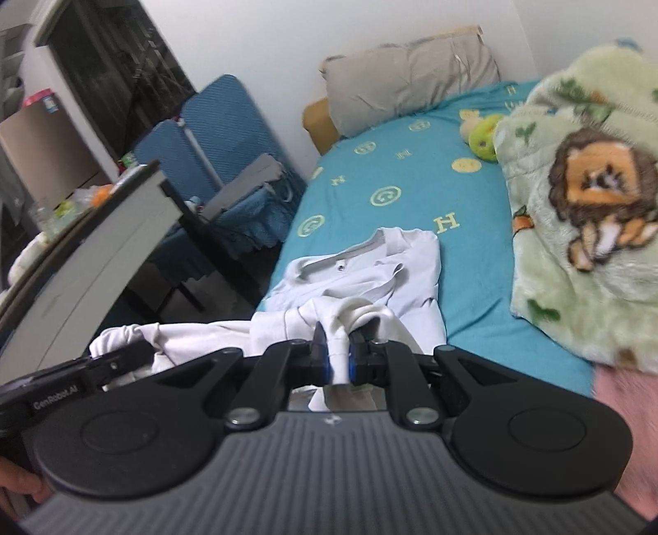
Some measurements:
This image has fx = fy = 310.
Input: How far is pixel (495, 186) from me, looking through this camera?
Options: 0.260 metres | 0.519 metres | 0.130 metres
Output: 0.519 metres
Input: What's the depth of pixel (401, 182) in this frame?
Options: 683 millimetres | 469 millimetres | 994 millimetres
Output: 683 millimetres
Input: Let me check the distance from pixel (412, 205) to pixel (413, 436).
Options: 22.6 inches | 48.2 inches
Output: 22.6 inches
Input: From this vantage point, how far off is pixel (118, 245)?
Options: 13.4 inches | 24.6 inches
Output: 24.6 inches
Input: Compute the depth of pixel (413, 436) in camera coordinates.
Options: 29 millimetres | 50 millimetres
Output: 50 millimetres
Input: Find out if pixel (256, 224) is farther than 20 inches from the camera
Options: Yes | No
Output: Yes
